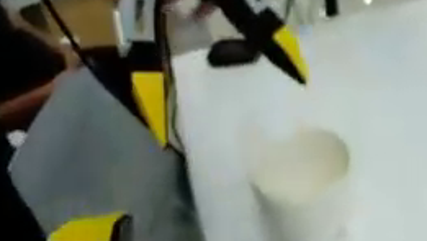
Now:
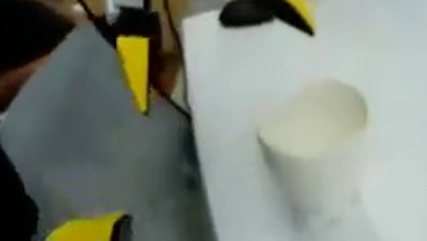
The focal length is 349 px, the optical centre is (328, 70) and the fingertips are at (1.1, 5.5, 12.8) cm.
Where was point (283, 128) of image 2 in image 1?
[272, 174]
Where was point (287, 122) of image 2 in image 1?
[274, 168]
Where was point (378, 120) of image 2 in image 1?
[362, 159]
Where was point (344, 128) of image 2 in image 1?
[327, 175]
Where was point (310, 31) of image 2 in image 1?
[298, 77]
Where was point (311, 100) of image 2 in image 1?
[296, 148]
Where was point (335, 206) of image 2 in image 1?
out of view
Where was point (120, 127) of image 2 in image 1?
[118, 163]
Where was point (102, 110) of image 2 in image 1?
[102, 152]
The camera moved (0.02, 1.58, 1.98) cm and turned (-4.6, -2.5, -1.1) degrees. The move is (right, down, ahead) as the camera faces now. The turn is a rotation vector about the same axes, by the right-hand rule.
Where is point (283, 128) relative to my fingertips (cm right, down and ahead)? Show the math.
Same point in image 1: (272, 174)
Lens distortion: too large to triangulate
Depth ≈ 21.1 cm
Right of the camera = (x - centre x) × depth / focal length = (283 - 328) × 21.1 / 349 = -2.7 cm
Down from the camera = (y - centre y) × depth / focal length = (128 - 70) × 21.1 / 349 = 3.5 cm
Offset = (right, down, depth) - fingertips = (-2.7, 3.5, 21.1) - (1.1, 5.5, 12.8) = (-3.8, -2.0, 8.3) cm
Between the fingers? no
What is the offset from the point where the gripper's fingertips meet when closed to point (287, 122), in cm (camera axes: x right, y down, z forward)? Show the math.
Same point in image 1: (274, 168)
Lens distortion: too large to triangulate
Depth ≈ 21.6 cm
Right of the camera = (x - centre x) × depth / focal length = (287 - 328) × 21.6 / 349 = -2.5 cm
Down from the camera = (y - centre y) × depth / focal length = (122 - 70) × 21.6 / 349 = 3.2 cm
Offset = (right, down, depth) - fingertips = (-2.5, 3.2, 21.6) - (1.1, 5.5, 12.8) = (-3.6, -2.3, 8.8) cm
Between the fingers? no
